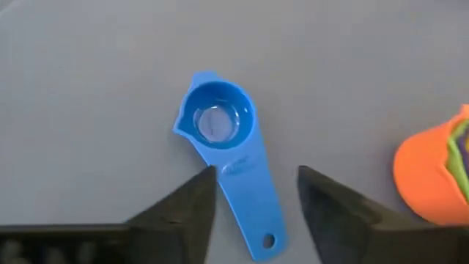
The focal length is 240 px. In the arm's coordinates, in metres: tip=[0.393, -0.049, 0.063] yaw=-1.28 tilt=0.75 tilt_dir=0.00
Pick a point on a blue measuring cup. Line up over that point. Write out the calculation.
Blue measuring cup: at (222, 150)
Going straight down, the gripper lands at: (229, 191)
Gap right in the picture ≈ -0.007 m
Gap up in the picture ≈ 0.027 m
Picture right, in the arm's axes = (cos(yaw), sin(yaw)) = (cos(-1.28), sin(-1.28)) = (0.287, -0.958)
Picture up, in the arm's axes = (-sin(yaw), cos(yaw)) = (0.958, 0.287)
Move = gap right × picture right + gap up × picture up = -0.007 × (0.287, -0.958) + 0.027 × (0.958, 0.287) = (0.024, 0.014) m
New position = tip + move = (0.393, -0.049) + (0.024, 0.014) = (0.417, -0.035) m
Distance to move = √(0.024² + 0.014²) = 0.028 m
Already lined up (within 0.02 m)? 0.028 ≥ 0.02, so no
